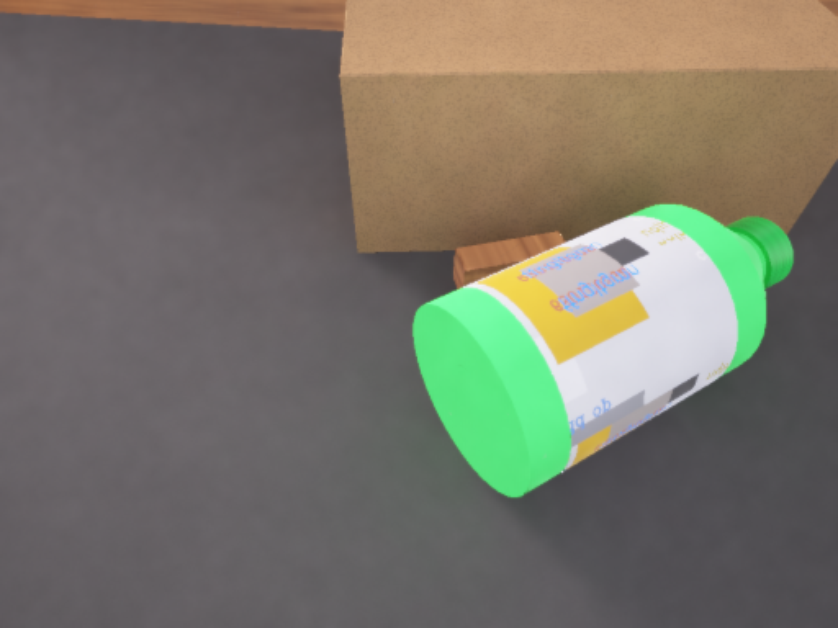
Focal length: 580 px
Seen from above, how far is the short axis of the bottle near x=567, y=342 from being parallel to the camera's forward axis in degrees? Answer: 30
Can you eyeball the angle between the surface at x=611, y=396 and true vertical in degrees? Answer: 31
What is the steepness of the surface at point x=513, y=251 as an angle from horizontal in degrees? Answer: 1
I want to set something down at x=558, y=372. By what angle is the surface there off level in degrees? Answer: 33
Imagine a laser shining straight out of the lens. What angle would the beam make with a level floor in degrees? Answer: 50
